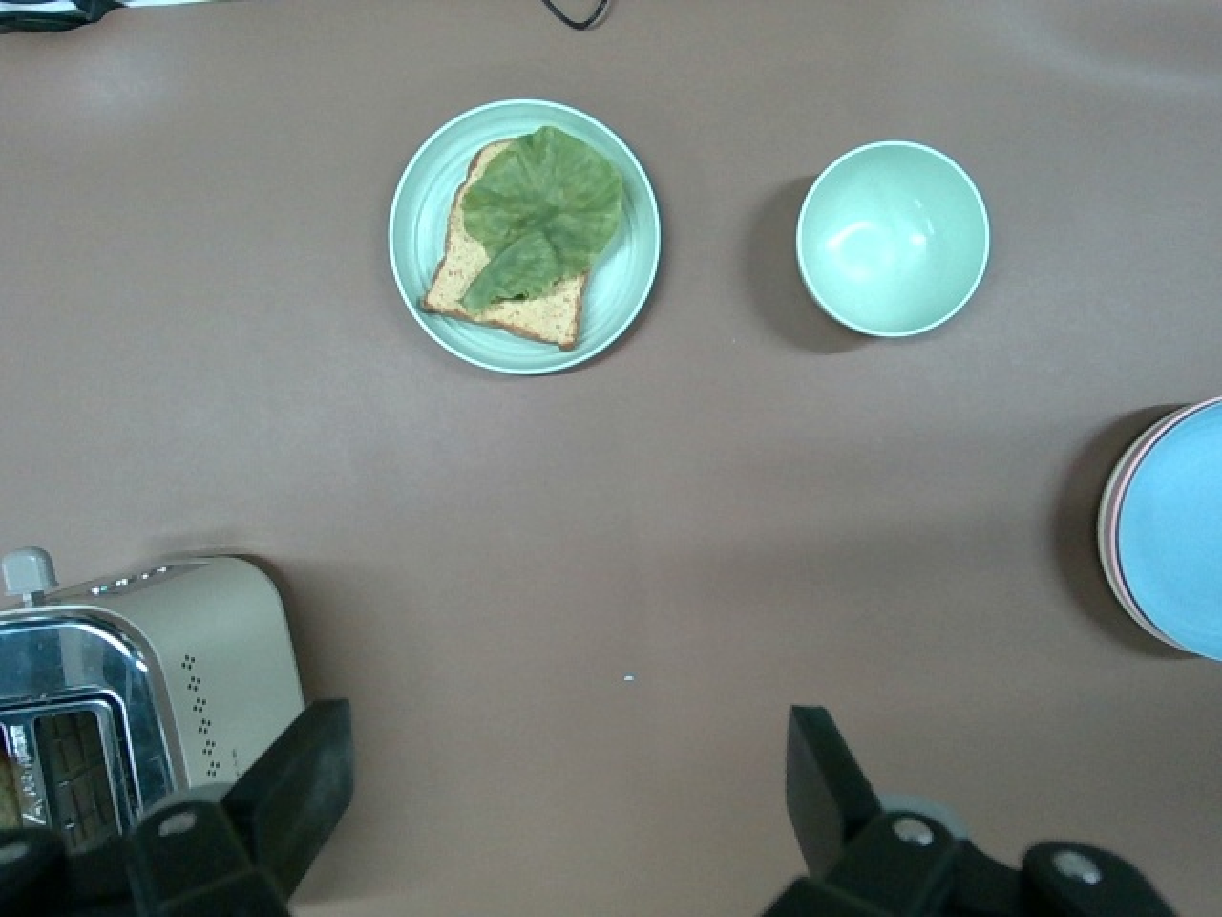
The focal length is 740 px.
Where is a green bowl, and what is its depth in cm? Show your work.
Location: (892, 220)
Edge pixels: (892, 142), (892, 335)
Apparent span = 335 − 142 = 193 px
Real span ≈ 13.4 cm
Distance = focal length × real span / apparent span = 740 × 13.4 / 193 = 51.4 cm
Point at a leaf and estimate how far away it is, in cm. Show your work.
Location: (545, 205)
Edge pixels: (542, 128), (542, 293)
Apparent span = 293 − 128 = 165 px
Real span ≈ 12.0 cm
Distance = focal length × real span / apparent span = 740 × 12.0 / 165 = 53.8 cm
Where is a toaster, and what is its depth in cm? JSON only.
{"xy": [149, 679], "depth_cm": 40.8}
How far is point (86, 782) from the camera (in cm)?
43.3
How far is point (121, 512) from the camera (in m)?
0.577
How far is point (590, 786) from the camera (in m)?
0.587
